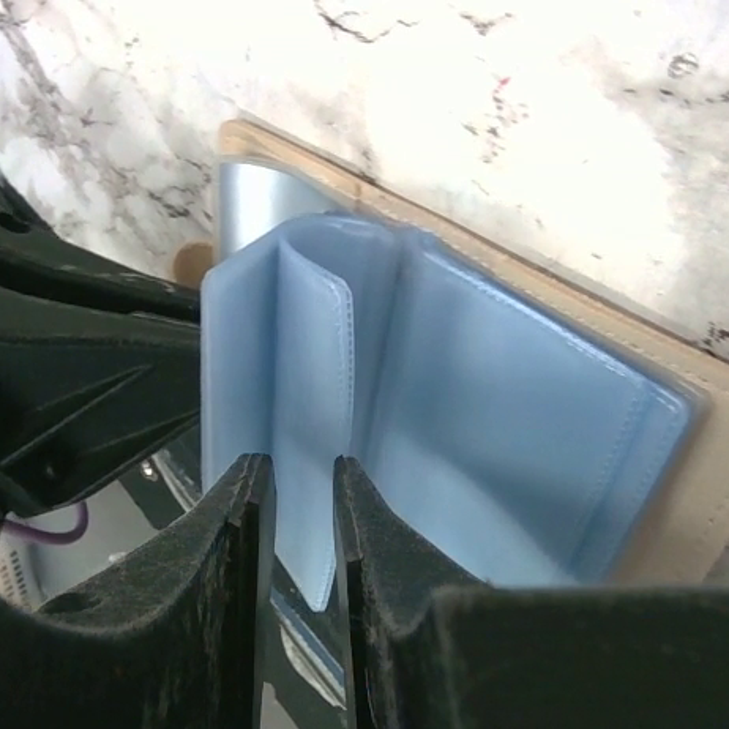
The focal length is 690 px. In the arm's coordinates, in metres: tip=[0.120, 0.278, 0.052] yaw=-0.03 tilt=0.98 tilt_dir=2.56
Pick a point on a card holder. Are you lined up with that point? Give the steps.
Card holder: pixel (379, 358)
Where the gripper would land if lowered vertically: (406, 427)
Gap right in the picture: about -0.007 m
Gap up in the picture: about 0.016 m
Picture right, in the arm's axes = (cos(yaw), sin(yaw)) = (cos(-0.03), sin(-0.03)) = (1.000, -0.030)
Picture up, in the arm's axes = (-sin(yaw), cos(yaw)) = (0.030, 1.000)
Move = gap right * picture right + gap up * picture up = -0.007 * (1.000, -0.030) + 0.016 * (0.030, 1.000) = (-0.007, 0.016) m
Target = tip + move = (0.120, 0.278) + (-0.007, 0.016) = (0.113, 0.294) m
Distance to move = sqrt((-0.007)^2 + 0.016^2) = 0.017 m
Lined up (within 0.02 m)? 0.017 < 0.02, so yes
